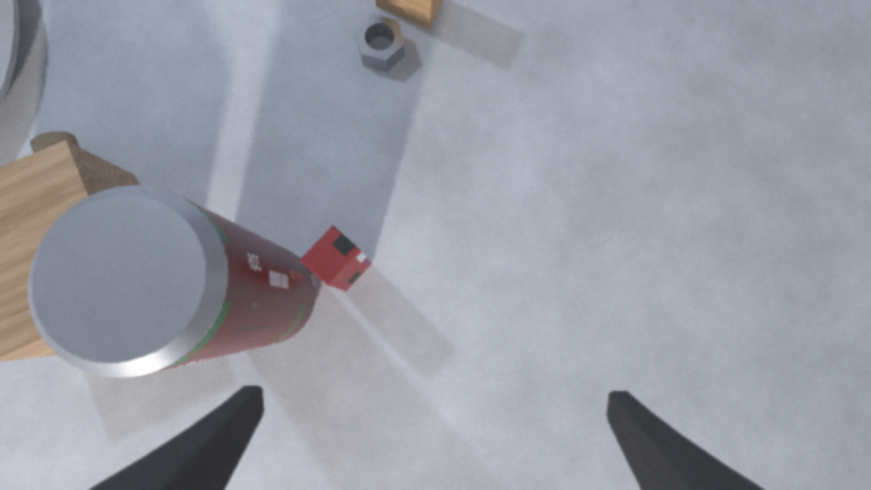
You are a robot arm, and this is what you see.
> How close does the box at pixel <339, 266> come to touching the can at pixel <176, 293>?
about 0.6 cm
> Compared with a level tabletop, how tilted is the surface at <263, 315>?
about 90°
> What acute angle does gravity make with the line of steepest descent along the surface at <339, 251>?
about 90°
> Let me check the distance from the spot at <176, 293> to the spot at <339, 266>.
about 8.1 cm
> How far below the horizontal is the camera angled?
about 81°
